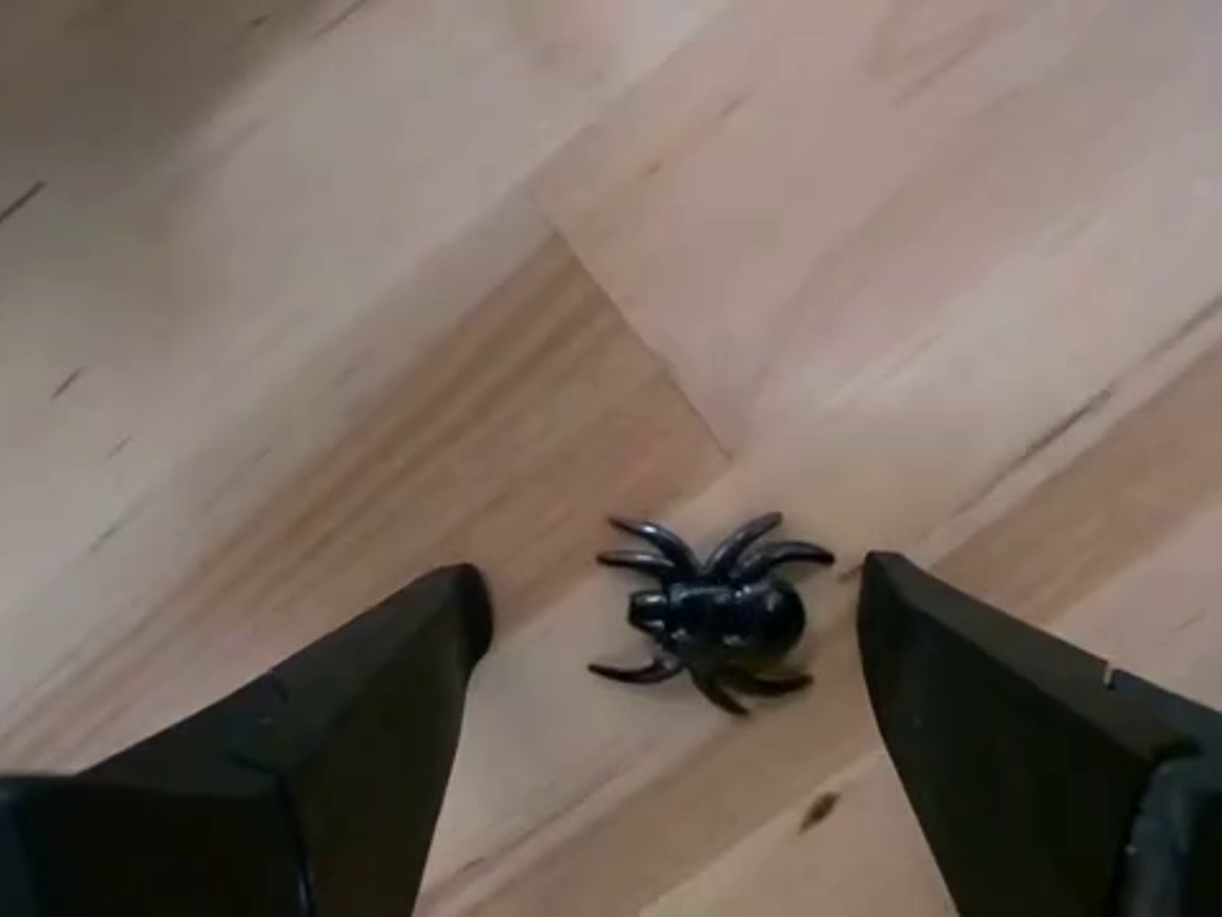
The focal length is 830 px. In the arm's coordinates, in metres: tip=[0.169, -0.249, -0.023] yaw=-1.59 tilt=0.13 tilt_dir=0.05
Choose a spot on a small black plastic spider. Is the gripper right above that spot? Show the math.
Small black plastic spider: at (711, 610)
Spot straight below the gripper: (673, 597)
Offset right in the image ≈ 0.003 m
Offset up in the image ≈ 0.005 m
Image right, in the arm's axes = (cos(yaw), sin(yaw)) = (cos(-1.59), sin(-1.59)) = (-0.019, -1.000)
Image up, in the arm's axes = (-sin(yaw), cos(yaw)) = (1.000, -0.019)
Move = offset right × image right + offset up × image up = 0.003 × (-0.019, -1.000) + 0.005 × (1.000, -0.019) = (0.005, -0.003) m
Goal = tip + move = (0.169, -0.249) + (0.005, -0.003) = (0.174, -0.252) m
Distance to move = √(0.005² + (-0.003)²) = 0.006 m
Lined up (within 0.02 m)? 0.006 < 0.02, so yes
